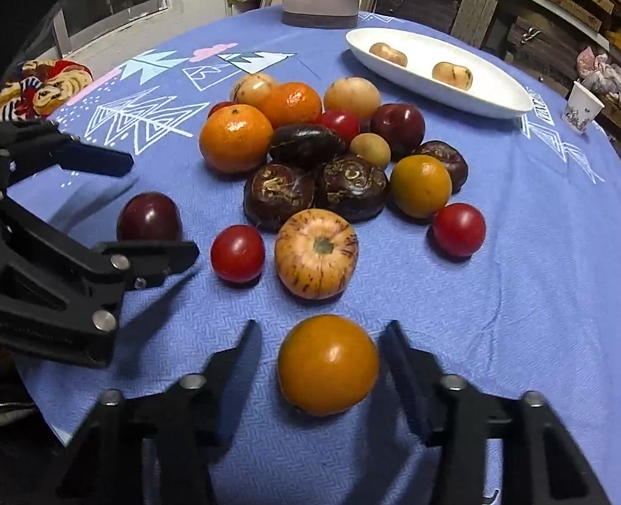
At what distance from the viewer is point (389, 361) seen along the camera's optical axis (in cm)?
11.0

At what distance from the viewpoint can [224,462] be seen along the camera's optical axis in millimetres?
92

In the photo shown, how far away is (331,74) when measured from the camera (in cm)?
28.1

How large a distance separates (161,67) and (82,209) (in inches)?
10.94

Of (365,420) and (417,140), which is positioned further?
(417,140)

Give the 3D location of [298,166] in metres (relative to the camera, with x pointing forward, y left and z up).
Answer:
(0.159, 0.007, 0.049)

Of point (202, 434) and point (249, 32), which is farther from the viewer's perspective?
point (249, 32)

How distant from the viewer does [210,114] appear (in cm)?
19.1

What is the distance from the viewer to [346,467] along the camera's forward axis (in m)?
0.09

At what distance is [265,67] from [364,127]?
0.596 feet

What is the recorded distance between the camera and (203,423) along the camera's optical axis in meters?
0.06

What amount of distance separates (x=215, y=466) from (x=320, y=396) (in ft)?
0.20

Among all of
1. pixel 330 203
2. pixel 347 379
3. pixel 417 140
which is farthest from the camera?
pixel 417 140

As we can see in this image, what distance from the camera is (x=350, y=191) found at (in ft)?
0.50

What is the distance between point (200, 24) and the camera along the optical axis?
3.253 feet

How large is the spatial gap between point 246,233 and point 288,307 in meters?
0.04

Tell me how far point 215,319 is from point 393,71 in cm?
26.7

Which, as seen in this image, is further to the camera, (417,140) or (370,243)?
(417,140)

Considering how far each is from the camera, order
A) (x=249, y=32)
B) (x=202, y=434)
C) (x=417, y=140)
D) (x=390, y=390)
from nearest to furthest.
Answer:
(x=202, y=434), (x=390, y=390), (x=417, y=140), (x=249, y=32)

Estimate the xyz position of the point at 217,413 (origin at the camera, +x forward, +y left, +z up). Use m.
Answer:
(0.067, 0.026, -0.044)

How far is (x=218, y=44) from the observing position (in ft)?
1.16

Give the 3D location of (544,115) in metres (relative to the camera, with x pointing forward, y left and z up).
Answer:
(0.311, -0.384, 0.230)
